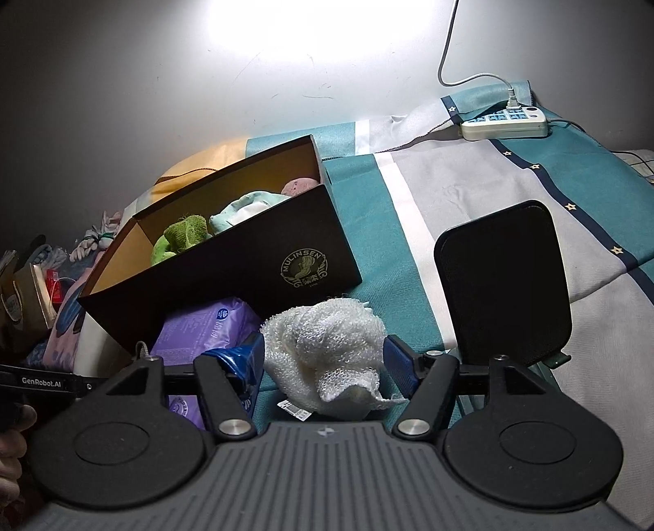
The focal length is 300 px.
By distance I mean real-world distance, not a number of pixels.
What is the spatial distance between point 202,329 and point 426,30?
0.65 metres

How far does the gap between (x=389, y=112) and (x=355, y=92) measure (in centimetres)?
8.3

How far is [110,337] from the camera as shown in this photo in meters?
0.40

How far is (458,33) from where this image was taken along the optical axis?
0.45 metres

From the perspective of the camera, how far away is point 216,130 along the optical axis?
0.61 m

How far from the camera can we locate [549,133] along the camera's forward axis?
0.40m

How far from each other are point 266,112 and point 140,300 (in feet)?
1.60

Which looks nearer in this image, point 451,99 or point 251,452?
point 251,452

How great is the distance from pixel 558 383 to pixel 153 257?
0.46 metres

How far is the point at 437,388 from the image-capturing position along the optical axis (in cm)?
7.2

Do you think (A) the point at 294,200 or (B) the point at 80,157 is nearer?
(A) the point at 294,200

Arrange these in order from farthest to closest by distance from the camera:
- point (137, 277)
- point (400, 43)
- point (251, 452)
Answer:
point (400, 43)
point (137, 277)
point (251, 452)

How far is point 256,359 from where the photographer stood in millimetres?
112

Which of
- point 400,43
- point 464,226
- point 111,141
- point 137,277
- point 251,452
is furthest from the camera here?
point 111,141

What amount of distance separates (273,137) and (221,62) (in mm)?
212

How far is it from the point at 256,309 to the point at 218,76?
0.53 m

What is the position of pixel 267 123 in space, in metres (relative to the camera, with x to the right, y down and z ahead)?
(-0.129, -0.306, 0.602)

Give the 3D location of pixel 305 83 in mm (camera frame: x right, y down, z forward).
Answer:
(-44, -373, 545)

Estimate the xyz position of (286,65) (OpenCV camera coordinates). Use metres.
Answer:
(-0.084, -0.407, 0.522)

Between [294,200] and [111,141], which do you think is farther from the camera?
[111,141]

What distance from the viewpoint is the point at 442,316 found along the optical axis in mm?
239

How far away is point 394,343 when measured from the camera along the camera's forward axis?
124 mm

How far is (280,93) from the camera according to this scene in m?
0.56
